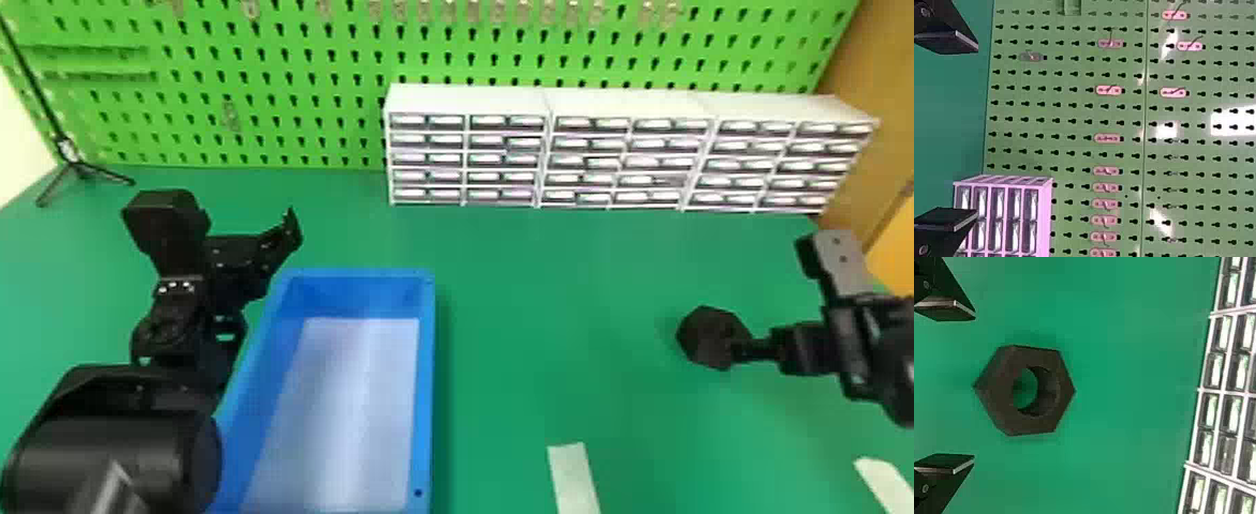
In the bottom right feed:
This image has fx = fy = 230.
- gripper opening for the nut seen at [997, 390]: 98 mm.
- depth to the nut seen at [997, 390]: 205 mm.
